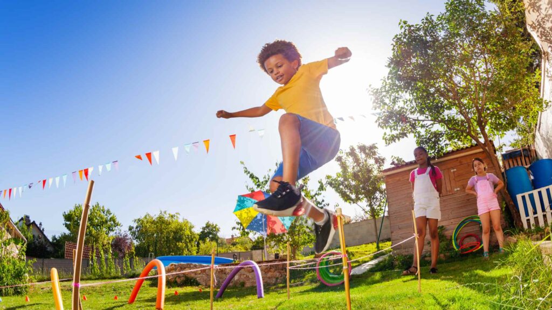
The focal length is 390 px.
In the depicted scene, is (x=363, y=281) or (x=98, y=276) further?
(x=98, y=276)

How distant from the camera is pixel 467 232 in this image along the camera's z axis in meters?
9.67

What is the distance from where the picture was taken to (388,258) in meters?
9.78

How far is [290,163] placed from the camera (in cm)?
204

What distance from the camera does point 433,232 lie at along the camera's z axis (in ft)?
18.7

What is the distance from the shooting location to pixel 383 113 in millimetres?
9320

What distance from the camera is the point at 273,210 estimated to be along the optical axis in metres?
2.02

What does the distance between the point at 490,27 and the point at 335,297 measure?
23.7 feet

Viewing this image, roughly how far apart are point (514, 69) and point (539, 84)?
485cm

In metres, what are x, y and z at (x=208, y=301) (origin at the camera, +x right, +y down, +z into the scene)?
(-1.28, 2.80, 7.39)

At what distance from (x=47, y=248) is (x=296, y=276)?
35.6 metres

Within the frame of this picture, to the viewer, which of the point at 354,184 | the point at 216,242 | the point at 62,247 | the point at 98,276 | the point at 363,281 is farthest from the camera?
the point at 216,242

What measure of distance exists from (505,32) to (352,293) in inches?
280

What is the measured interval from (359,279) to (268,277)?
141 inches

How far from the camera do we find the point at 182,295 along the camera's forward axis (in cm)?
891

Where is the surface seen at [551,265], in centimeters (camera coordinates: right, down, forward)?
(197, 79, 277)

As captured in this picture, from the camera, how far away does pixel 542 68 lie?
8000 millimetres

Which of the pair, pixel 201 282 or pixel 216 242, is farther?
pixel 216 242

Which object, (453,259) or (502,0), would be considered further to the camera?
(502,0)

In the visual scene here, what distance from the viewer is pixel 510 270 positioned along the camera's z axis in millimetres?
4145

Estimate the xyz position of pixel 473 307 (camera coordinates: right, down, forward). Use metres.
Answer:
(1.69, 1.31, 3.32)

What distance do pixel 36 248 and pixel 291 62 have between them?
4174 cm

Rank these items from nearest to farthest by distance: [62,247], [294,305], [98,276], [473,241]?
[294,305], [473,241], [98,276], [62,247]
